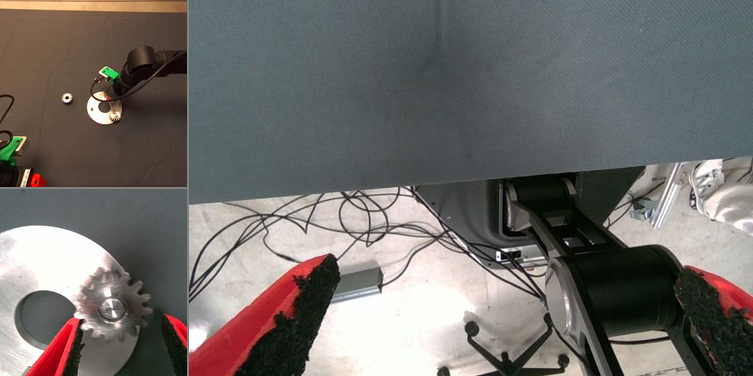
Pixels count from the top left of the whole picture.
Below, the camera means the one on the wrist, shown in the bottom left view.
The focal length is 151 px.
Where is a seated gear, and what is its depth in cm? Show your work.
Position in the image: (112, 306)
Opposite edges: (84, 298), (146, 314)
Size in pixels = √((146 - 84)² + (314 - 298)²) = 64 px
Actual size ≈ 3.6 cm
Depth = focal length × actual size / size in pixels = 151 × 3.6 / 64 = 8.5 cm
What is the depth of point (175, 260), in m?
0.11
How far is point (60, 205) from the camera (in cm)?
9.9
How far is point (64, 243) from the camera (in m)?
0.10
